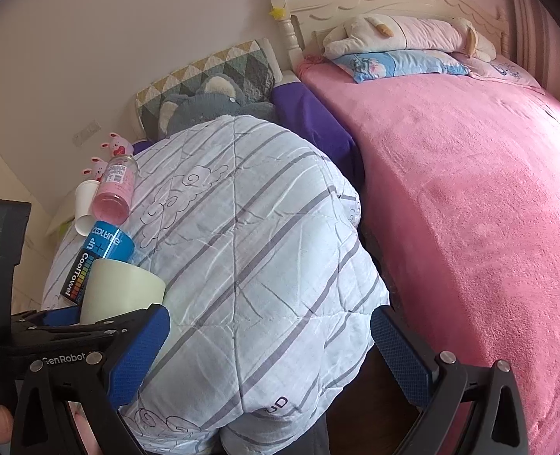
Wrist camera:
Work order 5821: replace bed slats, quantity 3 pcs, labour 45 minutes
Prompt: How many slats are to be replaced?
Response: 3 pcs

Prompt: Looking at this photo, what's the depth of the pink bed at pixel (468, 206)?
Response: In camera coordinates, the pink bed at pixel (468, 206) has a depth of 13.7 inches.

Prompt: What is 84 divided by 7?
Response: 84 divided by 7 is 12.

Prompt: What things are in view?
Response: A pink-covered bed, pillows, a plush toy, a striped quilted cover, a pink bottle, a blue can, pale cups and a black and blue gripper.

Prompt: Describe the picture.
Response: A gripper reaches towards a pale cup on a surface draped with a white striped quilt, next to a bed with a pink cover.

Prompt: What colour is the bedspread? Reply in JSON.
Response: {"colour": "pink"}

